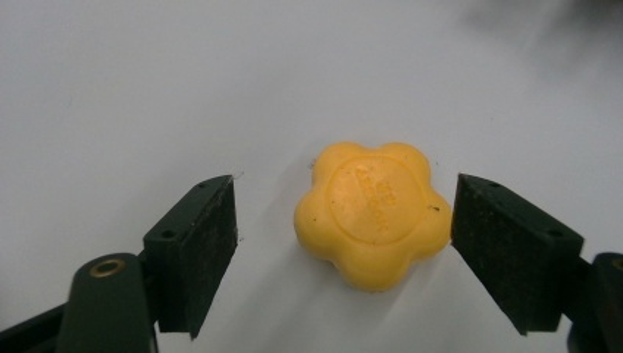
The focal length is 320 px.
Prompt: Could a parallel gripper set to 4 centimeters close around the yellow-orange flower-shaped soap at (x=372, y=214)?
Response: no

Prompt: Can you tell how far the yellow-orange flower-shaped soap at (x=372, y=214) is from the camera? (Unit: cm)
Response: Around 12.4 centimeters.

